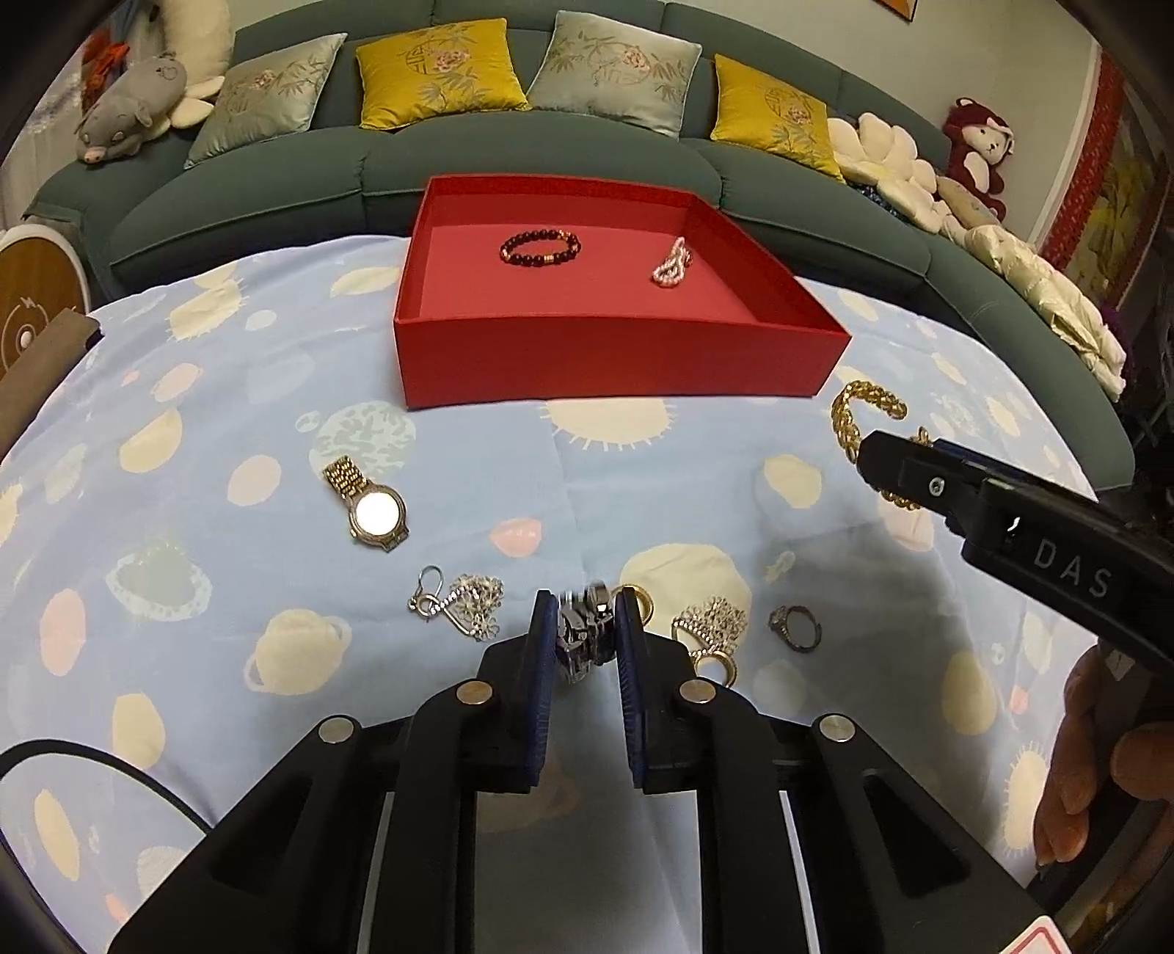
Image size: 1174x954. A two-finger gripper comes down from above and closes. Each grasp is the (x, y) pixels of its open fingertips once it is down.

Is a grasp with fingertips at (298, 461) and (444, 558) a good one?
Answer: Yes

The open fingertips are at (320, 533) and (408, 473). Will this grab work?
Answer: Yes

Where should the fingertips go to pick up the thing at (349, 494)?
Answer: [[322, 546], [397, 469]]

